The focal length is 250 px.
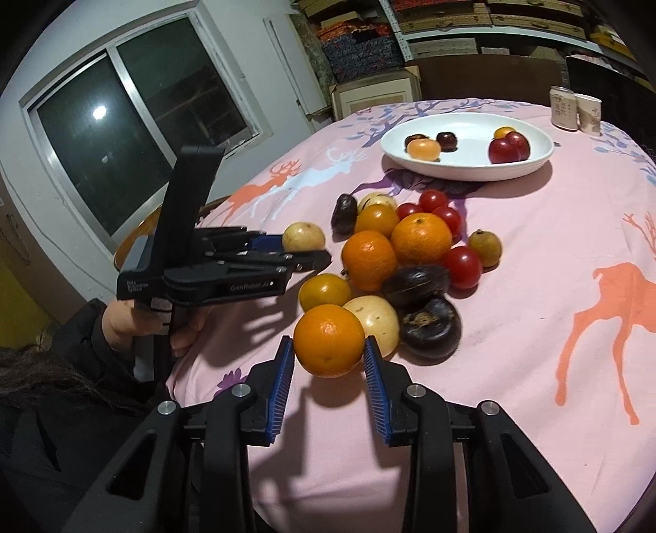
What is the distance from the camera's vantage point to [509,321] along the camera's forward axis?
5.23 inches

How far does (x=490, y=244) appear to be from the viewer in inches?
6.14

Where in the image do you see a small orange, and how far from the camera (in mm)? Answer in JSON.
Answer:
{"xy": [329, 339], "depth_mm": 105}

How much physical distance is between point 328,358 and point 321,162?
15.72 inches

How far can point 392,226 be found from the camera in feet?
0.65

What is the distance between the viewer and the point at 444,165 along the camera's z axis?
220mm

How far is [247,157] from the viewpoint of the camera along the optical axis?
1.31m

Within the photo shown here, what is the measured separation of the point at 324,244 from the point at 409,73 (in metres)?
1.44

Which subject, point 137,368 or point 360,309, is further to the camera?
point 137,368

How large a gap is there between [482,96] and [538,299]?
139.7 cm

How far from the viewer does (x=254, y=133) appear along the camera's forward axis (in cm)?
134.8

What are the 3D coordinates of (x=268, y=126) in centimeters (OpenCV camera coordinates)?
(-37.5, -94.1, 131.5)

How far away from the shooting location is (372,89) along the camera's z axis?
1.22 metres

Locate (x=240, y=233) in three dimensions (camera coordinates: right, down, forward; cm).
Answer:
(-9.0, -4.7, 24.0)

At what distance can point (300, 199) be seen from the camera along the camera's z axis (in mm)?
344

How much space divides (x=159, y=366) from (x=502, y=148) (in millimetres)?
420

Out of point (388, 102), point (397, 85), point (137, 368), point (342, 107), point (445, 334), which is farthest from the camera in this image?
point (342, 107)

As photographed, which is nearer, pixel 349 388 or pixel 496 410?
pixel 496 410
